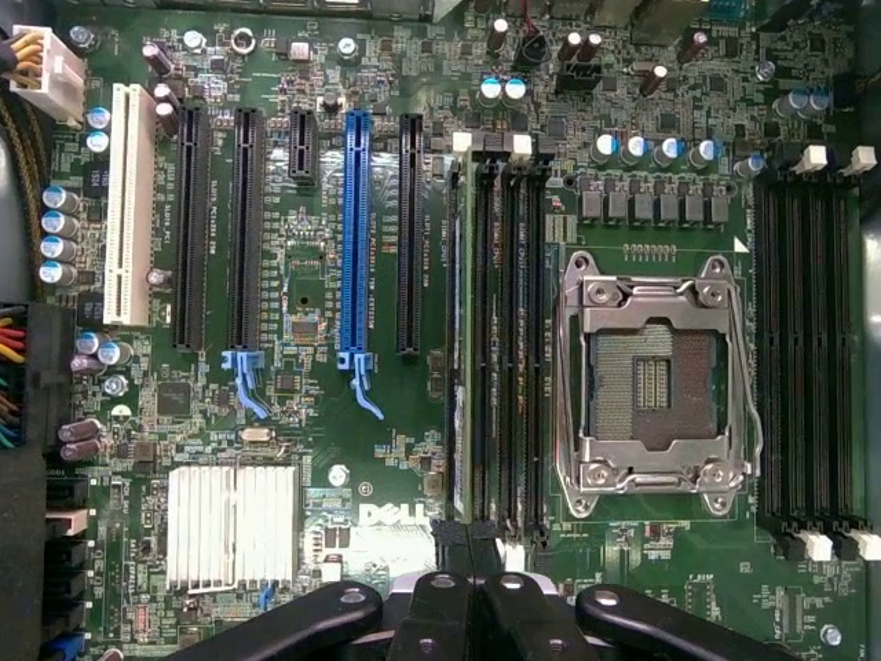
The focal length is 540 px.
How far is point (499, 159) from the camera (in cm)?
20.2
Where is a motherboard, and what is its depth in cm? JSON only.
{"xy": [487, 262], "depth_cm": 21.2}
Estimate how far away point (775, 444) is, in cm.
21.5
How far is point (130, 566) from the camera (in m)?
0.200
